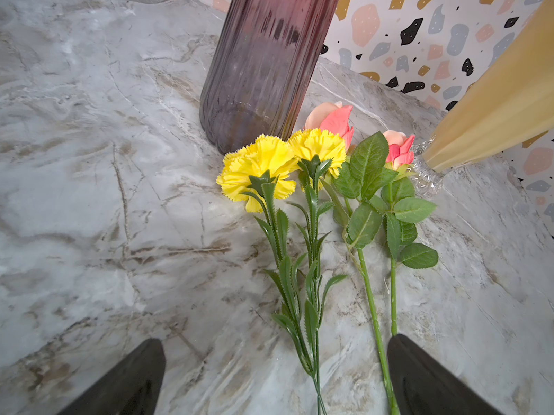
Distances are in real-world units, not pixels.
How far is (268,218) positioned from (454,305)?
10.24 inches

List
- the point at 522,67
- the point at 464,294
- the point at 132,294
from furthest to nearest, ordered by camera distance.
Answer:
the point at 464,294
the point at 522,67
the point at 132,294

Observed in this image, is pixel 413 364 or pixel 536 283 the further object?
pixel 536 283

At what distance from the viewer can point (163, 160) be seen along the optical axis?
0.223 m

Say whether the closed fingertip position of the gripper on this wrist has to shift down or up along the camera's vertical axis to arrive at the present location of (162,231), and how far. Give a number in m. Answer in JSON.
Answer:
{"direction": "up", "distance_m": 0.034}

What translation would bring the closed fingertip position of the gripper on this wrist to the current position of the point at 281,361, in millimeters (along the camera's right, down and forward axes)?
(4, 62, 90)

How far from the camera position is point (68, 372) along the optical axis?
0.447ft

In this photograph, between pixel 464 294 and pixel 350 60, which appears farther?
pixel 350 60

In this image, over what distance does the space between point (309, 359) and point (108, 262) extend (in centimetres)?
16.4

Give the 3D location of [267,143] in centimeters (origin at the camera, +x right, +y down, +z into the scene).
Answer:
(-0.8, -4.9, 19.4)

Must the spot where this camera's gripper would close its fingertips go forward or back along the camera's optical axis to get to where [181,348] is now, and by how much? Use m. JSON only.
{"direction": "forward", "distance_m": 0.069}

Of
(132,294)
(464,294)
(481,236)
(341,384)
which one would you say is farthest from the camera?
(481,236)

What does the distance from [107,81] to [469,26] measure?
1.995 feet

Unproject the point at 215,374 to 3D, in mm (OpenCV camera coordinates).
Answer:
(-44, 112, 163)

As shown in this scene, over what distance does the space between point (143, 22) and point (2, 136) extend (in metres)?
0.205

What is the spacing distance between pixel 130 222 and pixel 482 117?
1.210 feet

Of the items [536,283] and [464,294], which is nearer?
[464,294]

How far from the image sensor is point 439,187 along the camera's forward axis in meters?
0.369

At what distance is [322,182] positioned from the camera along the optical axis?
0.890 ft

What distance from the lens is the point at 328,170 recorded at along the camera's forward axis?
10.73 inches

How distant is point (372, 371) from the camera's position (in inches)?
8.16

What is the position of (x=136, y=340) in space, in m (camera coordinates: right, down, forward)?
(-0.096, 0.085, 0.155)

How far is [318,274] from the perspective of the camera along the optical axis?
20.7cm

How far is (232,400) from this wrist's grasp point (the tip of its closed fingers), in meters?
0.105

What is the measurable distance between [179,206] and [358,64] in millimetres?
467

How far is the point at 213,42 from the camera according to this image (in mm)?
331

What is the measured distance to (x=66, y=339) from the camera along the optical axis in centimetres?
14.3
